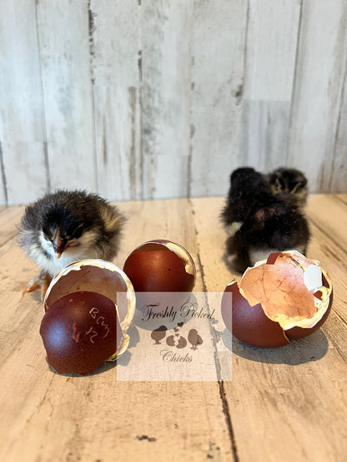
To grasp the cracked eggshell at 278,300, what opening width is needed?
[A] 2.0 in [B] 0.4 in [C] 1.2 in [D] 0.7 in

A

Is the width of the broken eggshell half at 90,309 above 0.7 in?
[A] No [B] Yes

B

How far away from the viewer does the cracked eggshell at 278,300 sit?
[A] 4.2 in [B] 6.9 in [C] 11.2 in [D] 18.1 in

C

